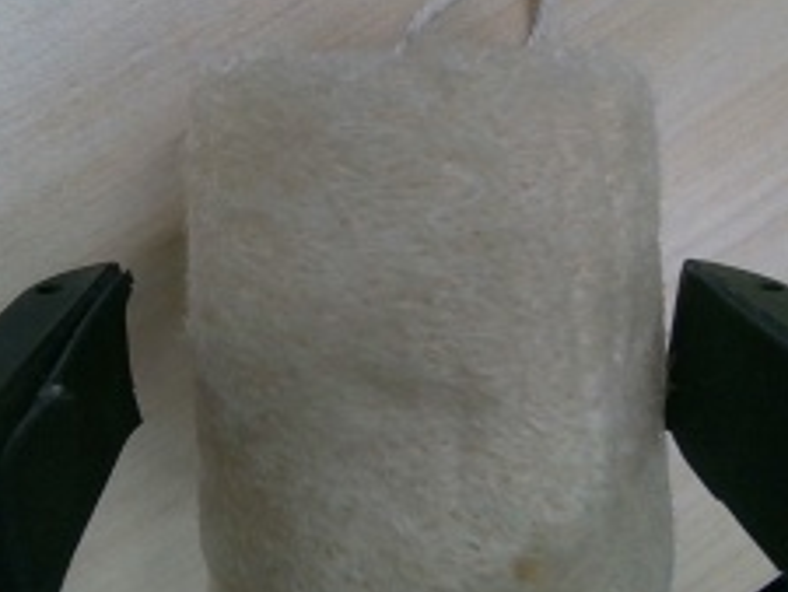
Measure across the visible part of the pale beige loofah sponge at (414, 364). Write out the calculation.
Real span ≈ 5.1 cm
Opposite edges: (195, 372), (664, 356)
Span in pixels = √((664 − 195)² + (372 − 356)²) = 469 px
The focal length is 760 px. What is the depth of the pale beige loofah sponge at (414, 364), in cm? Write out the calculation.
Distance from the camera = focal length × real span / span in pixels = 760 × 5.1 / 469 = 8.3 cm
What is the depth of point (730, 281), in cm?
8.9
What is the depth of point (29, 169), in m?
0.118
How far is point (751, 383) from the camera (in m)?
0.081
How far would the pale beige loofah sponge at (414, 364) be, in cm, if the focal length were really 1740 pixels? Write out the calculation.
Distance from the camera = focal length × real span / span in pixels = 1740 × 5.1 / 469 = 18.9 cm
